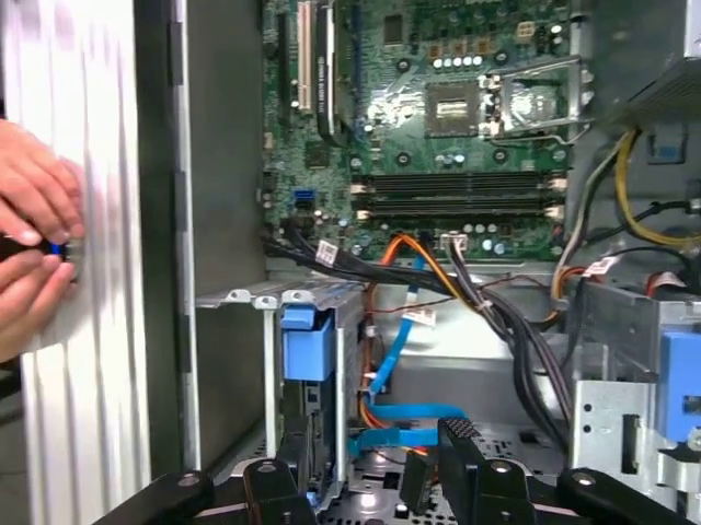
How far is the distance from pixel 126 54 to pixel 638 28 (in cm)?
42.4

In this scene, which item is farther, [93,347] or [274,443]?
[93,347]

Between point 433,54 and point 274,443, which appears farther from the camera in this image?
point 433,54

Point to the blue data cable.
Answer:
[414,436]

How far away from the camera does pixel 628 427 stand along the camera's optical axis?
0.198 metres

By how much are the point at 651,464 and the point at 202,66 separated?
0.310 m

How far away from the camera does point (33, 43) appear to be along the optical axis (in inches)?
17.36

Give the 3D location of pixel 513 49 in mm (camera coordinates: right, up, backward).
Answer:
(127, 167, -330)

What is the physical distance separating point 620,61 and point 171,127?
0.259 meters

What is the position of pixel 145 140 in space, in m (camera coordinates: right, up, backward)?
(-0.106, 0.066, -0.225)

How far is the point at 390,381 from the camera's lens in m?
0.382

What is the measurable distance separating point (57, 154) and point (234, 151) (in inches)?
9.63

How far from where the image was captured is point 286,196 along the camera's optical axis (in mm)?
376

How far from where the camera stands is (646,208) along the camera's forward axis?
1.074 ft

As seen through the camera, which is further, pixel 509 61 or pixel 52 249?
pixel 52 249

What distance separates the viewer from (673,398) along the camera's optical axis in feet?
0.608

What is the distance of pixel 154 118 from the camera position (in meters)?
0.223

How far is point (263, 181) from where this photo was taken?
1.216 ft
